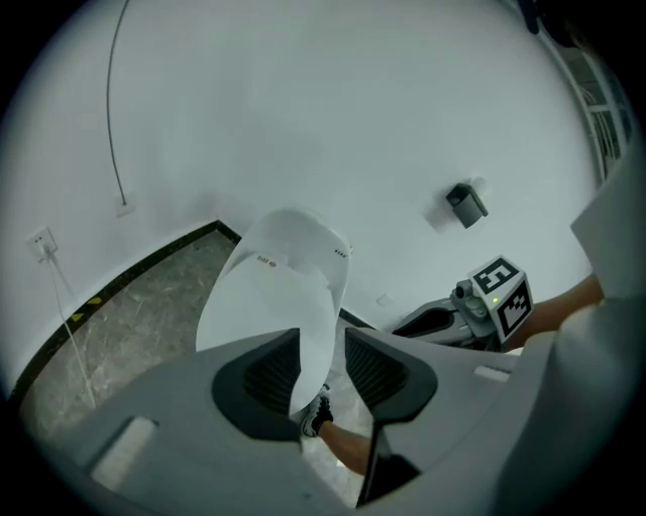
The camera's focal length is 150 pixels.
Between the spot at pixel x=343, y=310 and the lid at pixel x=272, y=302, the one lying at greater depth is the spot at pixel x=343, y=310.
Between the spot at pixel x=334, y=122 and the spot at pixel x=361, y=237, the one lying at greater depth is the spot at pixel x=361, y=237.
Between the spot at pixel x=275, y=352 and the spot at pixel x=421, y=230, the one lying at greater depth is the spot at pixel x=421, y=230.
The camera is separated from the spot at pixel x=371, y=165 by 62.6cm.
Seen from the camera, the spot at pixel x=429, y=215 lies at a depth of 66.5cm.
